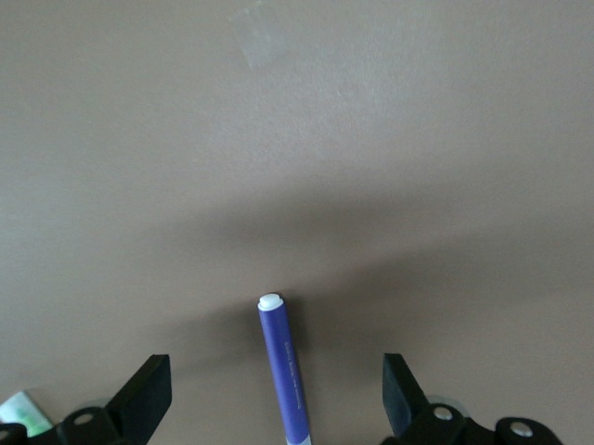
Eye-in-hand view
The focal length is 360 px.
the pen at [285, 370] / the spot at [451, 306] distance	10.5 centimetres
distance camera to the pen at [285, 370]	21.0 centimetres
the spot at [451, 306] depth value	21.1 centimetres
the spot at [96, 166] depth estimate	20.0 centimetres
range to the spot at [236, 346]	22.1 centimetres
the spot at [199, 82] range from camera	18.9 centimetres
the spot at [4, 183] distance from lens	20.4 centimetres
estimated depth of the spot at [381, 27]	18.0 centimetres
